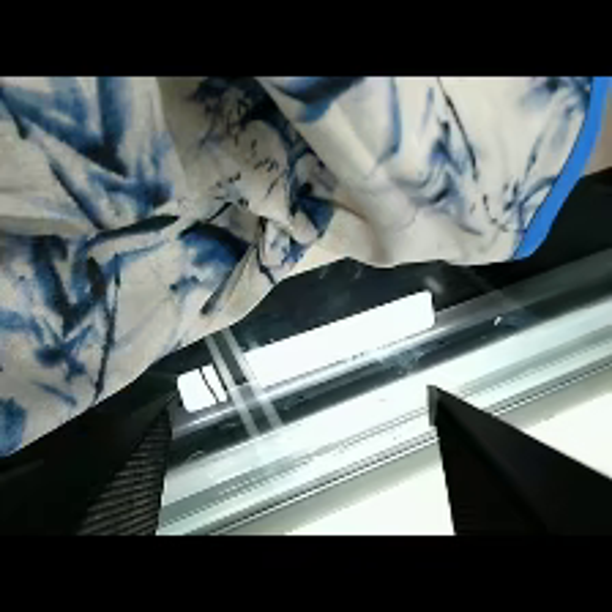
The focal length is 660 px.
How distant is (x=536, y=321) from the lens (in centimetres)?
29.5

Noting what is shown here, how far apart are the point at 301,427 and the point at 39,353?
0.368ft

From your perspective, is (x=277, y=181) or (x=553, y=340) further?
(x=553, y=340)

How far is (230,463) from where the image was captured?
264mm

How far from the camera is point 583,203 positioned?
278 millimetres

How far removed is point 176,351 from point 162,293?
3.0 centimetres

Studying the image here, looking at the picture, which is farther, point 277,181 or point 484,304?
point 484,304

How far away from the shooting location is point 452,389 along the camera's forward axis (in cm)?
28.9

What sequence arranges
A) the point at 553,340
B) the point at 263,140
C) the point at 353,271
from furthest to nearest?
1. the point at 553,340
2. the point at 353,271
3. the point at 263,140

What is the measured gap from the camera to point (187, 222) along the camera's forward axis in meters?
0.213

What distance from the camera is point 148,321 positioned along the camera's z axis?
0.213 meters

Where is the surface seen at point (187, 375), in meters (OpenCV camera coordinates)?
(-0.036, 0.022, 0.243)

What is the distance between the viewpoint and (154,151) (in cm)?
14.0

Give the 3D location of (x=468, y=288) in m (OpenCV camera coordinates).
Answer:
(0.076, -0.012, 0.273)

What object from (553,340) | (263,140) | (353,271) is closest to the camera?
(263,140)

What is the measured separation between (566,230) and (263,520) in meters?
0.178

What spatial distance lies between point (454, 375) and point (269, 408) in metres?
0.086

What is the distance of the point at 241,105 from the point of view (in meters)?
0.186

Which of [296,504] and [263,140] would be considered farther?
[296,504]

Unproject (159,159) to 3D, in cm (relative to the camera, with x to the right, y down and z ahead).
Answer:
(-2.7, -3.4, 14.2)

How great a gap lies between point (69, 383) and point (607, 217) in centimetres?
23.2

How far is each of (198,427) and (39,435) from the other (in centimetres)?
6.3

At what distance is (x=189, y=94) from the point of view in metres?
0.180
